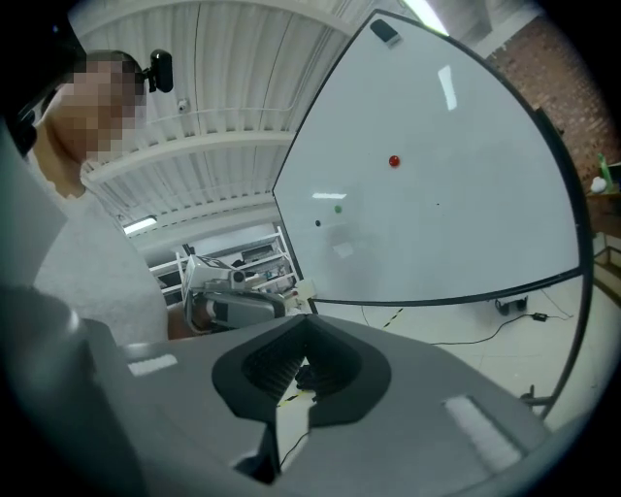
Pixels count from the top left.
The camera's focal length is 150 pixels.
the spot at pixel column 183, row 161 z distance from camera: 1.4 metres
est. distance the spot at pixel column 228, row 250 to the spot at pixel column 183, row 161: 1.7 metres
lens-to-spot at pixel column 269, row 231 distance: 3.8 metres
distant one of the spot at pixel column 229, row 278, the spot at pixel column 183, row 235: The spot at pixel column 183, row 235
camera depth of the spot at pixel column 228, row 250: 2.6 metres
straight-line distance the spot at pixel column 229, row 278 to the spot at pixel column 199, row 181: 2.6 metres
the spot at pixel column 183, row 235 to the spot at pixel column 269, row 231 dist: 2.0 metres
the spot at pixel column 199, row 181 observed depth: 1.9 metres
